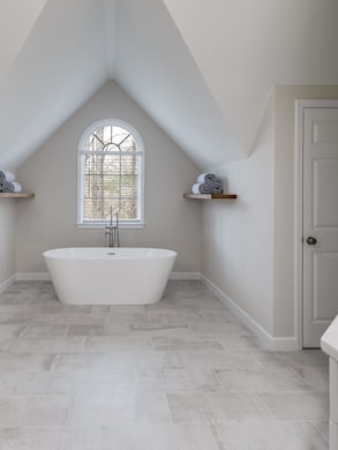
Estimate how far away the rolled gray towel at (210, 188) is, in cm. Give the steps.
Edge pixels: (200, 188), (223, 187)
True span ≈ 28.3 cm
Apparent span = sqrt((223 - 200)^2 + (188 - 187)^2) = 23 px
Focal length ≈ 360 px
Depth = focal length * true span / apparent span = 360 * 28.3 / 23 = 443.0 cm
